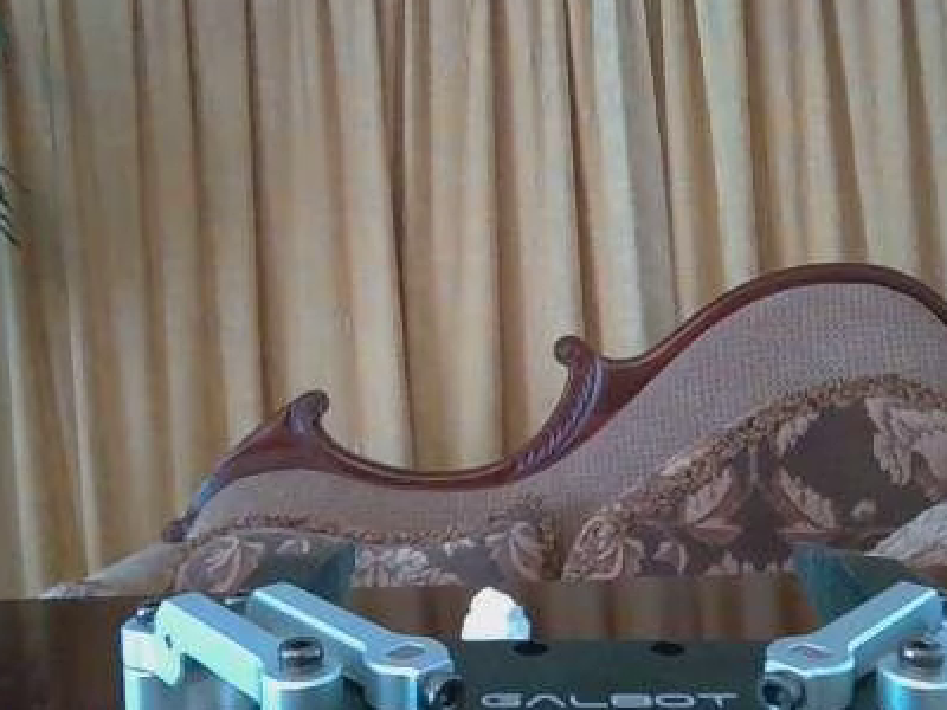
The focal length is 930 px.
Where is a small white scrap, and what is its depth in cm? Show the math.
Location: (491, 618)
Opposite edges: (467, 614), (526, 614)
Size in pixels = 526 - 467 = 59 px
Actual size ≈ 3.6 cm
Distance from the camera = focal length × actual size / size in pixels = 930 × 3.6 / 59 = 56.7 cm
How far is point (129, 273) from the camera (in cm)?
253.3
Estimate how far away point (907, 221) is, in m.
2.331
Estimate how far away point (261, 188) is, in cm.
249.8
